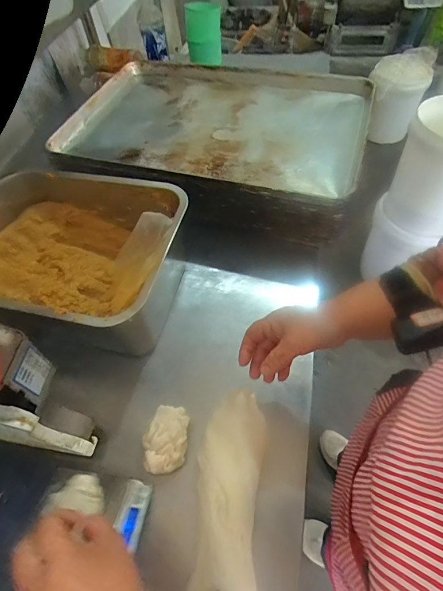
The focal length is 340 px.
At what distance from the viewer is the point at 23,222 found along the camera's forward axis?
1.936 feet

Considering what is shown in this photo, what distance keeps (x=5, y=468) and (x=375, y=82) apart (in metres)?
2.23

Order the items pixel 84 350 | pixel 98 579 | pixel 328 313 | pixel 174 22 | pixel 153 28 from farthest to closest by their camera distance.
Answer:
1. pixel 174 22
2. pixel 153 28
3. pixel 84 350
4. pixel 328 313
5. pixel 98 579

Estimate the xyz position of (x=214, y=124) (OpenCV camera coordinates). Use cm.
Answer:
(-1.4, -36.2, 72.2)

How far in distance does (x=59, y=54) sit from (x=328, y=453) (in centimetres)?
151.0

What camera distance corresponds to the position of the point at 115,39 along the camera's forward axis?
1.26m

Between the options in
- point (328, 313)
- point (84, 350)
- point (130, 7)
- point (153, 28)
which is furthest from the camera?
point (130, 7)

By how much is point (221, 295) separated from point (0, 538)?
442 mm

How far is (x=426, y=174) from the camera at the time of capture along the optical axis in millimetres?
1053

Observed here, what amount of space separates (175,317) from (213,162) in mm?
306

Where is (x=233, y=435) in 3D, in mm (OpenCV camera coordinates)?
(15, 175, 426)

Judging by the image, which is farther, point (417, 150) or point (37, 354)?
point (417, 150)

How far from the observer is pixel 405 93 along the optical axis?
1907mm

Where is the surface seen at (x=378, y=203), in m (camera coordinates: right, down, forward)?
(0.567, -0.331, 1.234)

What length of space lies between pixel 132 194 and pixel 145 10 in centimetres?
63.0

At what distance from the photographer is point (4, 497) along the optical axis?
1.485 ft

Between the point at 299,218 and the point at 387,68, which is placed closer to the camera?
the point at 299,218

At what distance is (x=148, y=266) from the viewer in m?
0.42

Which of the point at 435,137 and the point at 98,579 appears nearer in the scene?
the point at 98,579

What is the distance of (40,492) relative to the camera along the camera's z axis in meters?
0.44

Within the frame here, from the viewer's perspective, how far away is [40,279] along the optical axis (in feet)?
1.68

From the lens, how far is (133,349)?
544 mm

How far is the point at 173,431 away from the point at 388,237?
1.18 meters
